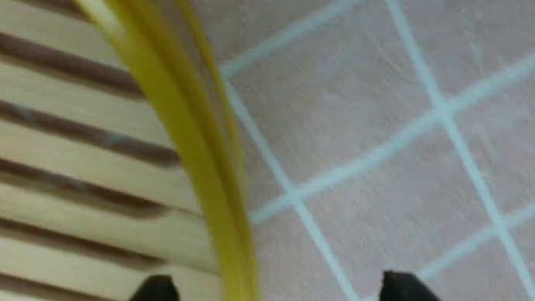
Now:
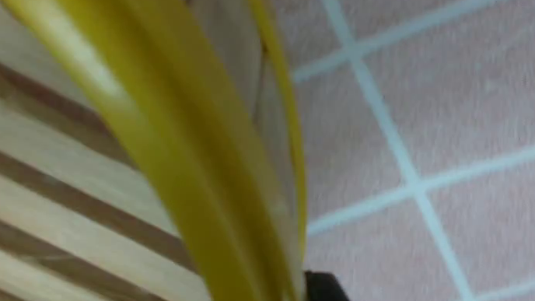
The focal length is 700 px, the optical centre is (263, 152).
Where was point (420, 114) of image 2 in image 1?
[276, 128]
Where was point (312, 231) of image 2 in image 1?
hidden
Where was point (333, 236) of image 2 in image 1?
hidden
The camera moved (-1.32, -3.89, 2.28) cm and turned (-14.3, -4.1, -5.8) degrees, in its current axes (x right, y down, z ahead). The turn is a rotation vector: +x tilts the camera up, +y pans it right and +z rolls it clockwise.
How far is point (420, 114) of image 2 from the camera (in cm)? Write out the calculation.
Match in image 1: (276, 128)
Lens distortion: small
With the camera's turn undone = (276, 128) rotated by (14.3, 4.1, 5.8) degrees = (340, -48)
Parallax in y = -48 − 114 = -162 px
Pixels from centre = -48 − 152 = -200 px
Depth = (focal length × move down − pixels from centre × move ahead) ÷ parallax = (700 × (-3.89) − (-200) × 2.28) ÷ (-162) = (-2723 − (-456)) ÷ (-162) = -2267 ÷ (-162) = 14.0 cm
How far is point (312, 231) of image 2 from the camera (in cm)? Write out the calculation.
Match in image 1: hidden, so can't triangulate
Estimated depth ≈ 15.4 cm
